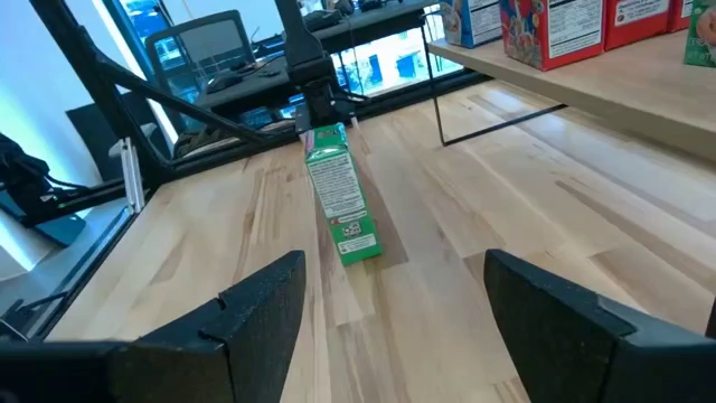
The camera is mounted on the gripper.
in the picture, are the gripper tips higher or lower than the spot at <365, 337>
higher
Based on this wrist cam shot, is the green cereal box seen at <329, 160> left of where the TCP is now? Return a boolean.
true
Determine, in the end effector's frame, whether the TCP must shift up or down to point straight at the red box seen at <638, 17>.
up
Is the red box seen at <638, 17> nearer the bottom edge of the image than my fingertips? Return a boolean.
false
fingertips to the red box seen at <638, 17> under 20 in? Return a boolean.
true
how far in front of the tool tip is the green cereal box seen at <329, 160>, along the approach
0.20 m
